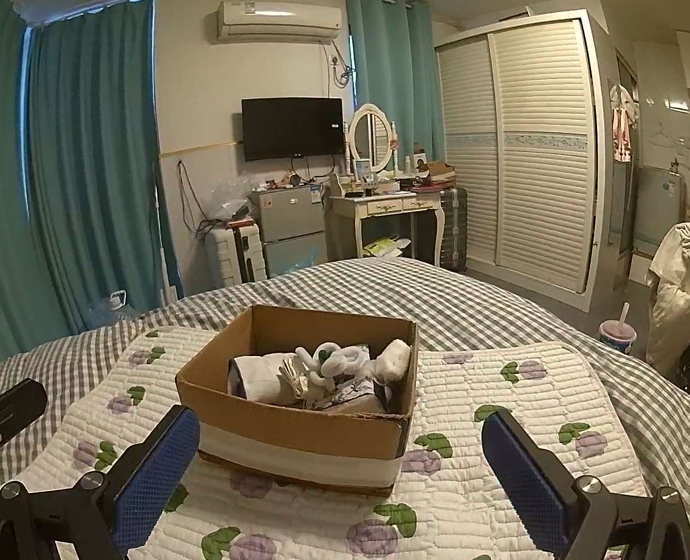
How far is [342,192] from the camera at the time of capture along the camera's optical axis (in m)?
2.247

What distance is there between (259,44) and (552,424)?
257.1cm

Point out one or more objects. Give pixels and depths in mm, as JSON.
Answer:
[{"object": "small fridge", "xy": [287, 228], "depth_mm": 1989}, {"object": "grey checked bedspread", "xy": [508, 304], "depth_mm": 581}, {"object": "wardrobe", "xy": [518, 151], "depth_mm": 2106}, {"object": "brown cardboard box", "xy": [287, 426], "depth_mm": 255}, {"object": "dressing table", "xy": [381, 212], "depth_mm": 2211}]

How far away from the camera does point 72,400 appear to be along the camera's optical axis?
14.71 inches

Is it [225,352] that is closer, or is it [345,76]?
[225,352]

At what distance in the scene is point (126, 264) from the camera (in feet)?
6.224

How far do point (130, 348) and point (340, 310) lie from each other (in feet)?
1.310

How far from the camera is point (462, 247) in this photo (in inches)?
104.05

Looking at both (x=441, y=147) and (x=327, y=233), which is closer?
(x=327, y=233)

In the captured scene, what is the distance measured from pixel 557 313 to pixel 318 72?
2355 millimetres

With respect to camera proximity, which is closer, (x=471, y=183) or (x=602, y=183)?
(x=602, y=183)

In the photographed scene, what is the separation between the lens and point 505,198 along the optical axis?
2.330m

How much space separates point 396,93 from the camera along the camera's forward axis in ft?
7.965

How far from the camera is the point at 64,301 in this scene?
1.642 m

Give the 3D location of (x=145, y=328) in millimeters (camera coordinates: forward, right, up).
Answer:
(561, -379, -86)

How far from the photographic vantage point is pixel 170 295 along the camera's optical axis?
6.512 feet

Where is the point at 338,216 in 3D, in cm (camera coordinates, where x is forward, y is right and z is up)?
(228.3, -4.6, 43.1)

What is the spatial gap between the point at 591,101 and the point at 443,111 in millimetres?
1401
